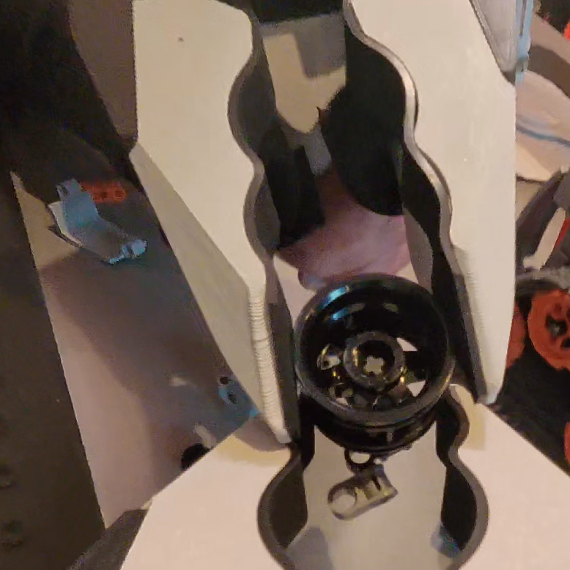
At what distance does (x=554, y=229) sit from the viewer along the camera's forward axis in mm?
437

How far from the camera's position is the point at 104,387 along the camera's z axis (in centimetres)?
25.2

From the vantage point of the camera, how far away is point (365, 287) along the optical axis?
0.109 metres

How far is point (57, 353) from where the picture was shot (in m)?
0.251

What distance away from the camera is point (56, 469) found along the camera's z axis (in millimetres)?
199

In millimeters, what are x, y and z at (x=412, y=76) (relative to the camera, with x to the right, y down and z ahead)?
(27, -38, 130)

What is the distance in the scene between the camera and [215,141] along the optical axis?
5.01 inches

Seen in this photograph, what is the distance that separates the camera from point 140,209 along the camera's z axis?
362mm

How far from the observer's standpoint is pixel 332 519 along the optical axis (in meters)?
0.214

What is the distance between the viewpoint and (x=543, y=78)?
66.8 centimetres
